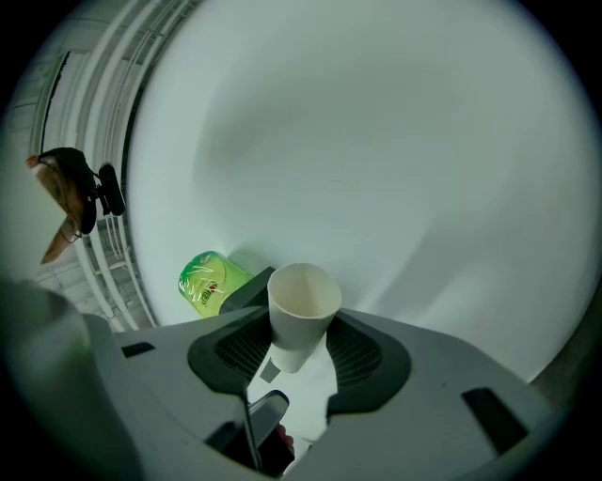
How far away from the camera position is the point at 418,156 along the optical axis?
106 millimetres

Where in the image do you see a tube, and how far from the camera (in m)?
[212,282], 0.159 m

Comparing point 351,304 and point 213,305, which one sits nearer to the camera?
point 213,305

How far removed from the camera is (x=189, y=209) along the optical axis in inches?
9.98

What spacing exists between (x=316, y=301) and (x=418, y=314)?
16.3 cm

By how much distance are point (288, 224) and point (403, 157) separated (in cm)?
14.9

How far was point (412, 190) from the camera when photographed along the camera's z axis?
11.8cm

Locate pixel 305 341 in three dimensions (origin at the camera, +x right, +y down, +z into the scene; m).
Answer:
(0.003, 0.069, 0.084)

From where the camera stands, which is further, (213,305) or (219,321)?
(213,305)

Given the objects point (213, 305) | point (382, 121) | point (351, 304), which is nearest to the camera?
point (382, 121)

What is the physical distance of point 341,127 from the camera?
0.124 m

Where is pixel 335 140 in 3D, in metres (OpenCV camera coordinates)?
(0.037, -0.106, 0.131)

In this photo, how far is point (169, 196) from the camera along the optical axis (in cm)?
28.0

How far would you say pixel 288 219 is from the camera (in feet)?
0.582

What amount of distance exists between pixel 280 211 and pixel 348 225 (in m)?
0.085

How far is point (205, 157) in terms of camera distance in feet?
0.660

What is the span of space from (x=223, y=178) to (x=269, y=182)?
0.289 feet

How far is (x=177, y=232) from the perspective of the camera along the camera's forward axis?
301 mm
